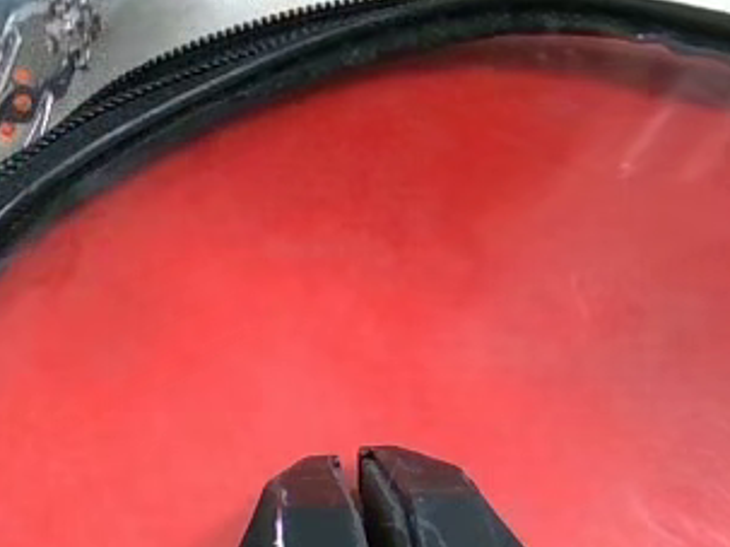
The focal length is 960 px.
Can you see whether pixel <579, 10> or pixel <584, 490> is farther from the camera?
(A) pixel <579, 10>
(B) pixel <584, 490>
A
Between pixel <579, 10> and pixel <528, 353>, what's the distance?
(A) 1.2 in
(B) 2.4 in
B
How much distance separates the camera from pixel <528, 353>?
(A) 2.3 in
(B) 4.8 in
B
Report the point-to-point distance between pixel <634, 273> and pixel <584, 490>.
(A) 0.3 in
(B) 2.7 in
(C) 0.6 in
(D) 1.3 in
D
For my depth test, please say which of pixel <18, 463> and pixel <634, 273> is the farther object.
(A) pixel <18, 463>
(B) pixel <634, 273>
B
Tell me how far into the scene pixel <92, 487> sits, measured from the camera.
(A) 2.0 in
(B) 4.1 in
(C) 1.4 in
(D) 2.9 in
B
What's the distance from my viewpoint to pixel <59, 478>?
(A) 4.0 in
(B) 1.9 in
A
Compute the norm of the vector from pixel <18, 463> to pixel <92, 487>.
0.4 in.
